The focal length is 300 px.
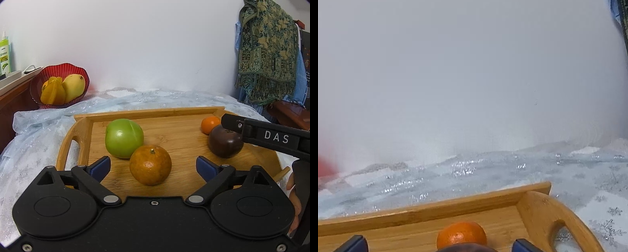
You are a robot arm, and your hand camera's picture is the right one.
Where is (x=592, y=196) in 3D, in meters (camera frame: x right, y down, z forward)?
(0.148, 0.081, 0.340)

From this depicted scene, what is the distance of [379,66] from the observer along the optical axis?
0.59 metres

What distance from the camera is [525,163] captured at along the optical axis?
1.562 ft

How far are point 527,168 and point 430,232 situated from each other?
0.21 m

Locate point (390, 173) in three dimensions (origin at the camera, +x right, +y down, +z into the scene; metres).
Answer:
(-0.159, 0.091, 0.559)

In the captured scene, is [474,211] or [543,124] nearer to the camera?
[474,211]

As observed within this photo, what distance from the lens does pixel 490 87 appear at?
619mm

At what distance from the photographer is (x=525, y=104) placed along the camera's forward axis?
24.80 inches

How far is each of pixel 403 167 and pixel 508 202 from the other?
332mm

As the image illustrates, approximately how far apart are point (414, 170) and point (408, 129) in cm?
14.0

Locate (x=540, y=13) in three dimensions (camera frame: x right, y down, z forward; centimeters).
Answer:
(14.4, -23.8, 58.6)

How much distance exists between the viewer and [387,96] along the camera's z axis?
2.004 feet

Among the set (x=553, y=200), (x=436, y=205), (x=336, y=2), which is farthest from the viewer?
(x=336, y=2)

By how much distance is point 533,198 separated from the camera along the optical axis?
0.30 meters

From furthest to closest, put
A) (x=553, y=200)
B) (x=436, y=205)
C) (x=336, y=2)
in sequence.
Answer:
1. (x=336, y=2)
2. (x=436, y=205)
3. (x=553, y=200)

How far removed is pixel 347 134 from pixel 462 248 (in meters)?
0.52

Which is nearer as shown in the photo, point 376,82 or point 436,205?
point 436,205

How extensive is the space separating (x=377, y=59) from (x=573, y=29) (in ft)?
1.36

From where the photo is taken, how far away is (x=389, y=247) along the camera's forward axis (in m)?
0.28

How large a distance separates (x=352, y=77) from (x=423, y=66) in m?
0.15

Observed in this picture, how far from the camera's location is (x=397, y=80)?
23.80 inches

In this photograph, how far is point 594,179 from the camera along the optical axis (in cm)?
38.8

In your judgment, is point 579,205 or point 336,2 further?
point 336,2
